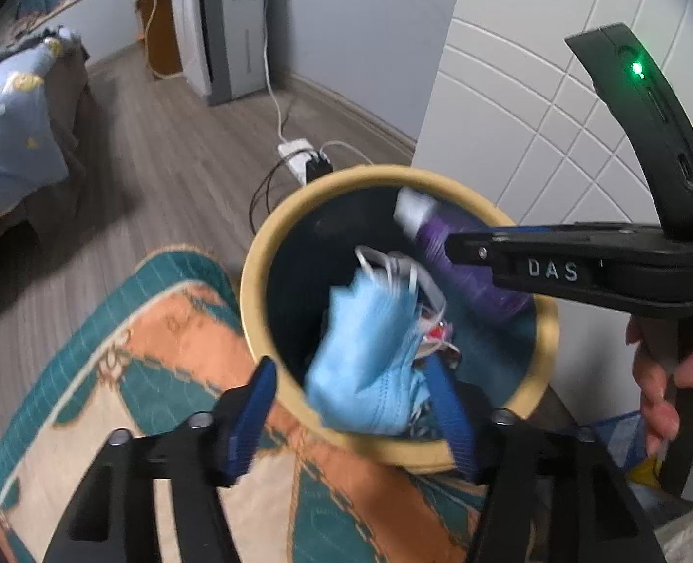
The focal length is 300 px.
Input: what is distance of point 290,491 to the camera
(a) 27.7 centimeters
(b) 15.7 centimeters
Output: b
Input: Give me the range from the camera to point 252,254.
(a) 21.7 centimeters
(b) 37.6 centimeters
Output: a
Input: Camera-to-point 508,147 range?
(a) 13.7 centimeters
(b) 32.0 centimeters
(c) 9.0 centimeters
(d) 20.9 centimeters
Output: b
Input: Depth estimate for point 347,266, please.
(a) 17.4 centimeters
(b) 35.4 centimeters
Output: b
Input: What's the camera's distance to point 370,178?
(a) 47.3 centimeters
(b) 27.4 centimeters
(c) 15.8 centimeters
(d) 81.6 centimeters
Output: b
Input: Camera-wise, point 379,47 or point 142,360, which is closer?
(a) point 142,360
(b) point 379,47
Output: a
Input: Give me the direct distance from point 142,360 to point 290,491.
(a) 9.4 centimeters
(b) 14.6 centimeters
Output: b
